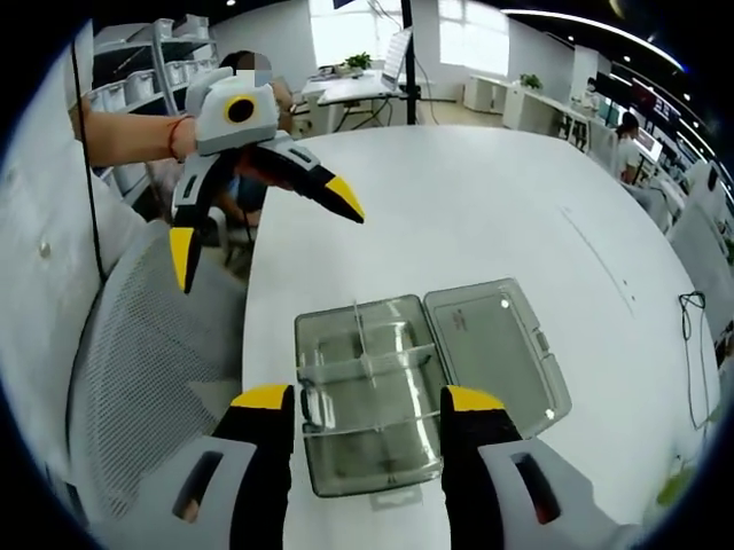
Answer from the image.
Next: the spot at pixel (521,101) or the spot at pixel (303,408), which is closer to the camera?
=> spot at pixel (303,408)
From this vantage point, how far off is the box near (369,441) in millimeters? A rough figure will do. Number only.
=> 179
What's the distance from my viewpoint to the spot at pixel (460,119) in millimeters? A rough figure will do. Number only.
=> 2910
Measure how far the box near (369,441) and the spot at pixel (521,101) are from each other. Answer in millimeters. A rough figure will do. Number only.
=> 3965
How much is the distance from the spot at pixel (460,119) to the spot at pixel (303,408) in millimeters? A rough figure will do. Number only.
=> 4020
How much extra distance from the camera does the spot at pixel (343,83) have compared with the spot at pixel (395,95) in millimeters? A rough figure will do. Number only.
=> 1056
